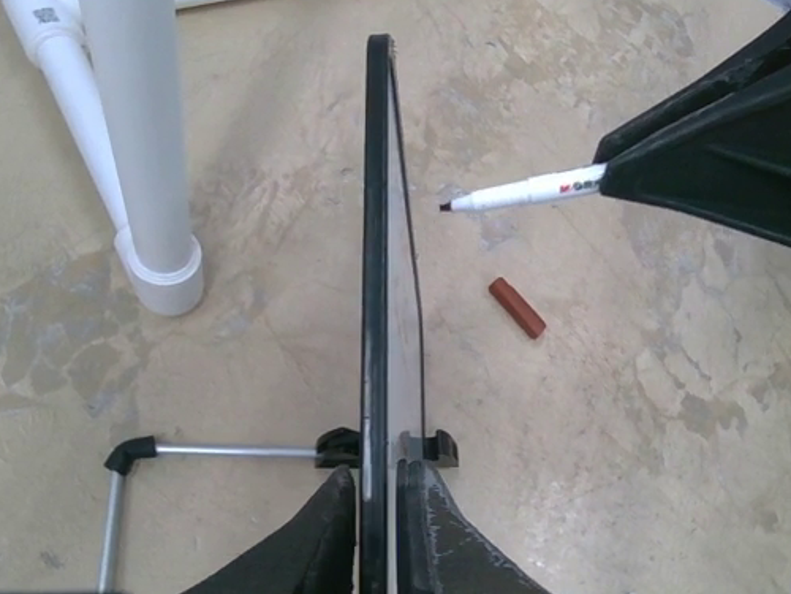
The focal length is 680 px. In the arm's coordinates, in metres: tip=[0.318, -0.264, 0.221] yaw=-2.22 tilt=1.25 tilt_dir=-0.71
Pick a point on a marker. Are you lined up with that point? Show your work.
Marker: at (544, 189)
Spot straight below the gripper: (386, 474)
Gap right in the image ≈ 0.061 m
Gap up in the image ≈ 0.118 m
Image right, in the arm's axes = (cos(yaw), sin(yaw)) = (cos(-2.22), sin(-2.22)) = (-0.605, -0.797)
Image up, in the arm's axes = (-sin(yaw), cos(yaw)) = (0.797, -0.605)
Move = gap right × image right + gap up × image up = 0.061 × (-0.605, -0.797) + 0.118 × (0.797, -0.605) = (0.057, -0.120) m
Target = tip + move = (0.318, -0.264) + (0.057, -0.120) = (0.375, -0.384) m
Distance to move = √(0.057² + (-0.120)²) = 0.133 m
Lined up (within 0.02 m)? 0.133 ≥ 0.02, so no
